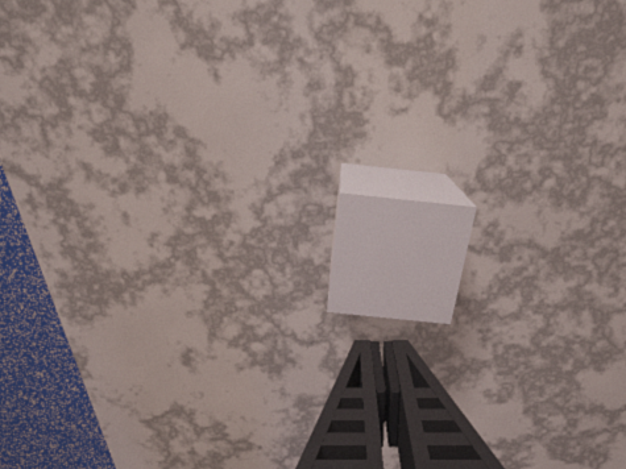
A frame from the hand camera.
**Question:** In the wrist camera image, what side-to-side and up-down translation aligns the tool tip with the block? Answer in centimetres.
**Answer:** Jog 1.4 cm right and 0.5 cm up.

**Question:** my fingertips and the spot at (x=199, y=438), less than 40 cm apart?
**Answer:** Yes.

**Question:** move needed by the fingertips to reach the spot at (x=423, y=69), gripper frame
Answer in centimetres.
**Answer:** The spot at (x=423, y=69) is 3.0 cm right, 7.4 cm up and 12.7 cm forward.

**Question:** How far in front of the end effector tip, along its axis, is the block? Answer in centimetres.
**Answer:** Something like 6.9 cm.

